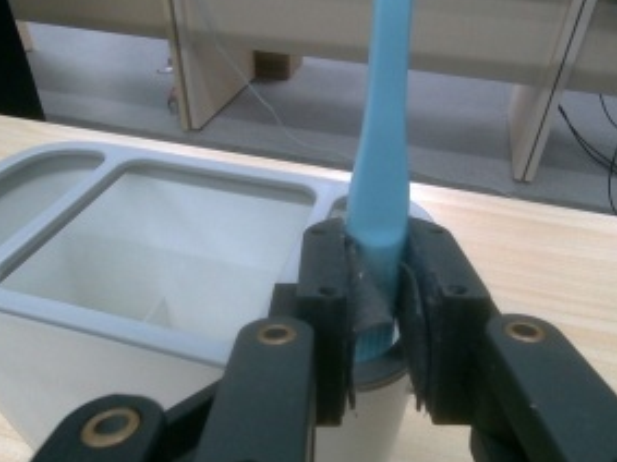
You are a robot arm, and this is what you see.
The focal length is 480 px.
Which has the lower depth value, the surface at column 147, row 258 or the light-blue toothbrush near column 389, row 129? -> The light-blue toothbrush near column 389, row 129.
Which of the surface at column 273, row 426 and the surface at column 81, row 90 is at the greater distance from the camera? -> The surface at column 81, row 90.
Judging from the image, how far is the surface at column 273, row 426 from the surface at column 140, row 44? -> Approximately 2.965 meters.
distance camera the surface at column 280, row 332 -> Approximately 0.070 meters.
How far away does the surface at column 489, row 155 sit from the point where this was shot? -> Approximately 1.769 meters.
